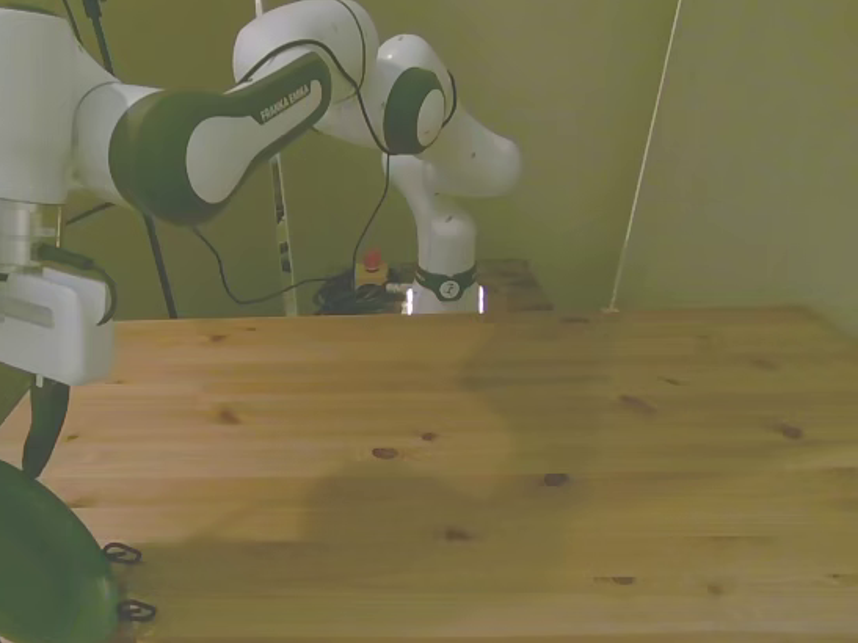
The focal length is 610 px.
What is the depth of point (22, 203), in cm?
42.2
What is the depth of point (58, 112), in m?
0.426
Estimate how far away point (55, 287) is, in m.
0.429
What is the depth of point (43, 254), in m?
0.443
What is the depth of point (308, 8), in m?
0.620
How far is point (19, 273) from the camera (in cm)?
43.7
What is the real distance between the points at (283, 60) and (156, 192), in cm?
19.8
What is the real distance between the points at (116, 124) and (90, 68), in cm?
6.6
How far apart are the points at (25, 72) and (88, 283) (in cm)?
14.1
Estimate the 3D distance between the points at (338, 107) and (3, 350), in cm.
49.7
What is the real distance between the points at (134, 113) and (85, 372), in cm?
18.7
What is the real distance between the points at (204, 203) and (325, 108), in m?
0.202
